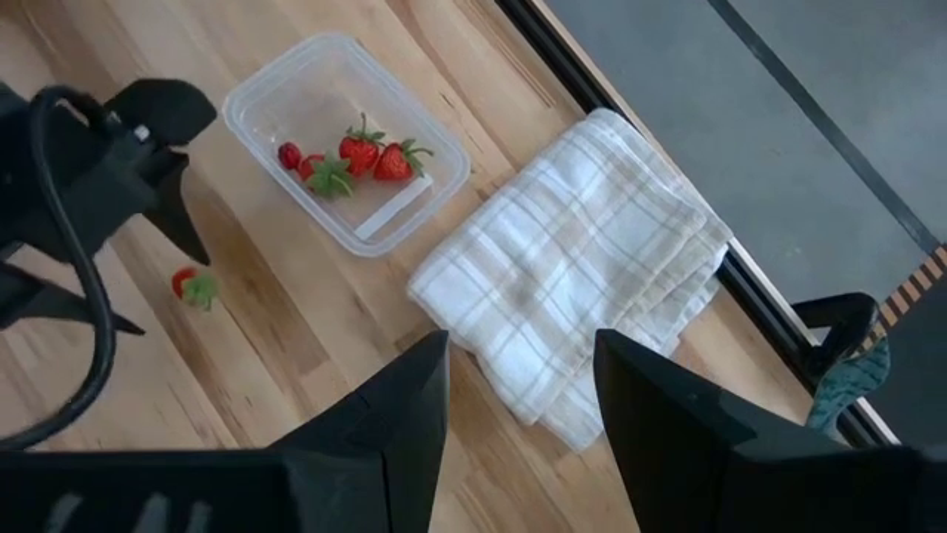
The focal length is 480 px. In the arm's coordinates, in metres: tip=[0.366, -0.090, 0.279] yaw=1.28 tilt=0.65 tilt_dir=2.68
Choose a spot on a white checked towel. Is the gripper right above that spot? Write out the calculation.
White checked towel: pixel (586, 252)
Going straight down, the gripper lands at: (453, 389)
Gap right in the image ≈ 0.108 m
Gap up in the image ≈ 0.113 m
Image right, in the arm's axes = (cos(yaw), sin(yaw)) = (cos(1.28), sin(1.28)) = (0.287, 0.958)
Image up, in the arm's axes = (-sin(yaw), cos(yaw)) = (-0.958, 0.287)
Move = gap right × image right + gap up × image up = 0.108 × (0.287, 0.958) + 0.113 × (-0.958, 0.287) = (-0.077, 0.136) m
Goal = tip + move = (0.366, -0.090) + (-0.077, 0.136) = (0.289, 0.046) m
Length of the move = √((-0.077)² + 0.136²) = 0.156 m
Lined up (within 0.02 m)? 0.156 ≥ 0.02, so no
